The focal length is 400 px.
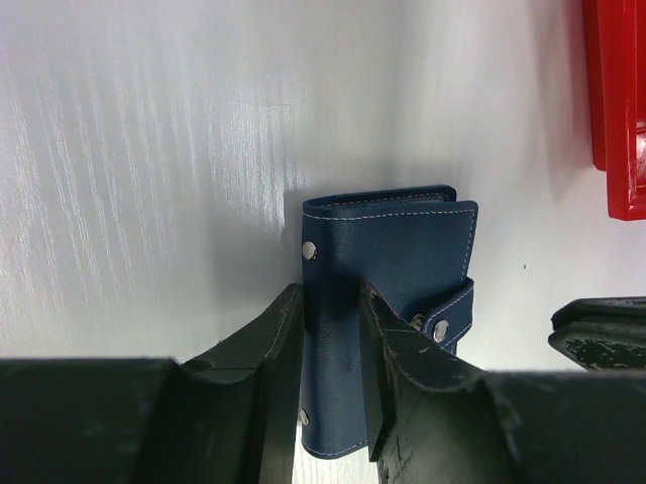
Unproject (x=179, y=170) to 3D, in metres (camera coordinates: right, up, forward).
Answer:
(-0.045, 0.022, 0.118)

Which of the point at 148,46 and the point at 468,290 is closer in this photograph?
the point at 148,46

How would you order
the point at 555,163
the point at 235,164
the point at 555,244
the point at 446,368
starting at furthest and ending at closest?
1. the point at 555,244
2. the point at 555,163
3. the point at 235,164
4. the point at 446,368

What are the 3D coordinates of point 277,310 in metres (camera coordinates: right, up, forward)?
(-0.015, -0.019, 0.113)

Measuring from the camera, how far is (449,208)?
0.156 metres

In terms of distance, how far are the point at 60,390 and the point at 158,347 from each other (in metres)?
0.108

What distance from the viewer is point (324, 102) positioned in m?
0.132

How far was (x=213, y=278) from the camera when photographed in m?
0.133

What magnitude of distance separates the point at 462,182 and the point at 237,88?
0.104 m

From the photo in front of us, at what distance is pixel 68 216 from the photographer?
0.108 meters

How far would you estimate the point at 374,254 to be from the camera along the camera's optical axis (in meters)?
0.145

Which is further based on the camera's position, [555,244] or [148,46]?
[555,244]

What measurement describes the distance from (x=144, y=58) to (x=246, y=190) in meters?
0.046

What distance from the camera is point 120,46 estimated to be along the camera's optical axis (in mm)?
102

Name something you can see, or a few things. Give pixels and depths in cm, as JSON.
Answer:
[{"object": "card holder", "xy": [396, 251], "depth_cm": 15.0}]

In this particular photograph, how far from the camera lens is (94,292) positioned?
0.117 metres

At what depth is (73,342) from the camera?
0.119 m

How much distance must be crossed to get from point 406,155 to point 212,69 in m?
0.078
